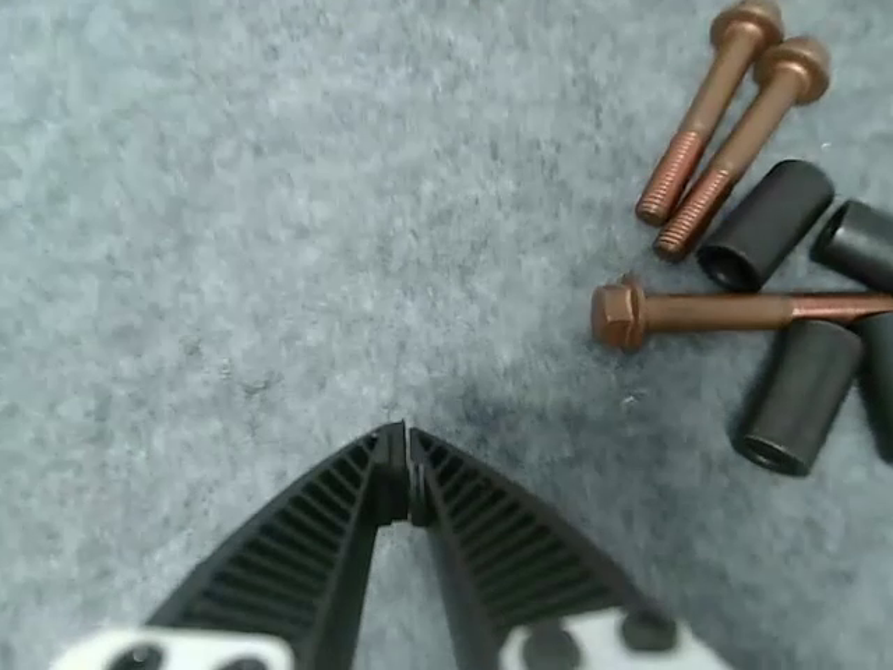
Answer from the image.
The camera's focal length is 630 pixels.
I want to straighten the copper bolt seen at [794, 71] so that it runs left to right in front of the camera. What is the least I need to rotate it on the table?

58 degrees.

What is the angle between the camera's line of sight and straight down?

20 degrees.

